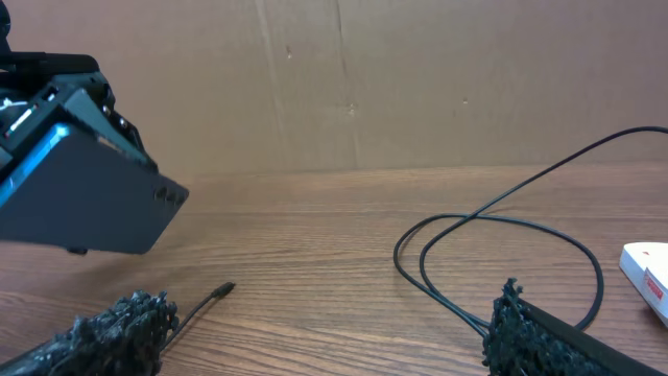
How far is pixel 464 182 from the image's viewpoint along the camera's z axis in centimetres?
54.4

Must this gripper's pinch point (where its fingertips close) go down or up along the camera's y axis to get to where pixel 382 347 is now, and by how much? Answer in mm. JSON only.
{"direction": "down", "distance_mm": 106}

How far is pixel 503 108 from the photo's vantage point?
1.778 ft

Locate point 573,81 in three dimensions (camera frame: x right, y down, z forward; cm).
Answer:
(36.2, -15.6, 50.1)

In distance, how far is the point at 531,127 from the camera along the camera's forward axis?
0.54 metres

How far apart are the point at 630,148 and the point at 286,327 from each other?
57.4cm

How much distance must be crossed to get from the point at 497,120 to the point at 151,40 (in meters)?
0.66

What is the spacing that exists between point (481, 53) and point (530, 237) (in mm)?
291

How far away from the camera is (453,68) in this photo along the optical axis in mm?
538

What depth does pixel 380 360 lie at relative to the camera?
284 mm

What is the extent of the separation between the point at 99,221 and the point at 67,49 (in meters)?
0.70

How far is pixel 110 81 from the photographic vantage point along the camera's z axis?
28.79 inches

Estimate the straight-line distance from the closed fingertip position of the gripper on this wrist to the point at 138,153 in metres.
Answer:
0.24

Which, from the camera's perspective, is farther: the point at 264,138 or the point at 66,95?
the point at 264,138

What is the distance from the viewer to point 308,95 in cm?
62.3

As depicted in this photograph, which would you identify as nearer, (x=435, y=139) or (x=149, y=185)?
(x=149, y=185)

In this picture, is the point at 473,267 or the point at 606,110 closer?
the point at 473,267

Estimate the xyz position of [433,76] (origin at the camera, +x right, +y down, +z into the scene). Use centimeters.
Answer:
(16.8, -17.9, 55.2)

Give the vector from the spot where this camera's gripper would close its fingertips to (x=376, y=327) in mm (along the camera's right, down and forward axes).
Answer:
(42, 96, 221)

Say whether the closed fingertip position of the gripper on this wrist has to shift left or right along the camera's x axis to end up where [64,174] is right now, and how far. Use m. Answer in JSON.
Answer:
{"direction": "left", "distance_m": 0.164}

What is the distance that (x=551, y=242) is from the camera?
383mm

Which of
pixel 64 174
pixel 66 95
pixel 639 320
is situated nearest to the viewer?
pixel 64 174

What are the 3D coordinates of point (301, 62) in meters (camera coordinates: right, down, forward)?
(-0.053, -0.221, 0.601)

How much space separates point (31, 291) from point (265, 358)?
1.248 feet

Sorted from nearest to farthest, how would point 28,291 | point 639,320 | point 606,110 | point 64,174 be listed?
point 64,174
point 639,320
point 28,291
point 606,110

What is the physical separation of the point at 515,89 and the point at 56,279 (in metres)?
0.73

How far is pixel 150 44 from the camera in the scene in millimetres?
667
